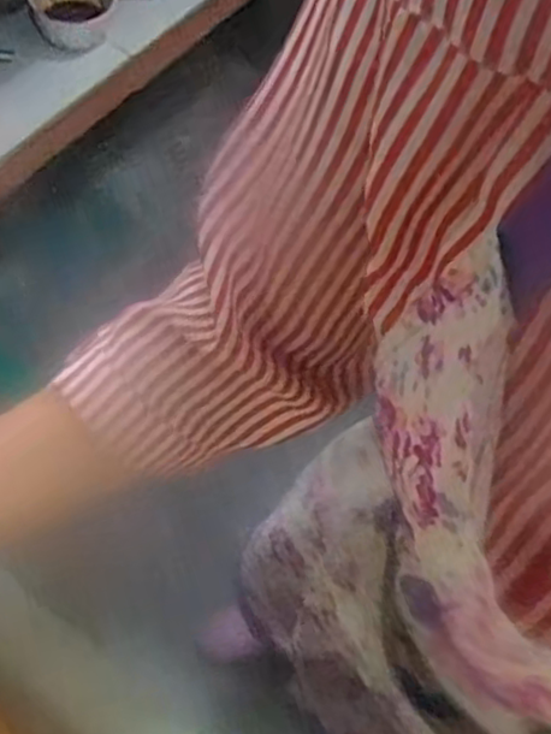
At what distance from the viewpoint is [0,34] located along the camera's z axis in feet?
4.67

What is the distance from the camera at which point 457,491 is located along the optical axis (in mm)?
277

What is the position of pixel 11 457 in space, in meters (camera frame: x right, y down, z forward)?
(-0.136, 0.047, 0.403)

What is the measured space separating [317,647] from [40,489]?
306mm

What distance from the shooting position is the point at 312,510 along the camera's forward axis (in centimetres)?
60.1

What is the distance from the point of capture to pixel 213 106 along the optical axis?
179.8 cm

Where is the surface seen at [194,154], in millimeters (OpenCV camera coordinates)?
(-186, -461, 1836)

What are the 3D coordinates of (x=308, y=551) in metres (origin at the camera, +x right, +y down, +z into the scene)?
(0.024, 0.144, 0.619)

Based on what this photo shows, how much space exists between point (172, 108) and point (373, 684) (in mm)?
1389

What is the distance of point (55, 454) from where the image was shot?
0.40 metres

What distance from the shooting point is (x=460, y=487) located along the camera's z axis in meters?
0.28

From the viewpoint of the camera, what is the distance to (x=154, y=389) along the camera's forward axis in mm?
402

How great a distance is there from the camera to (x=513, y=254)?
9.39 inches

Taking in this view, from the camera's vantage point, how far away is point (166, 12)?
5.048ft

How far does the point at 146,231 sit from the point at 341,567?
4.599 feet
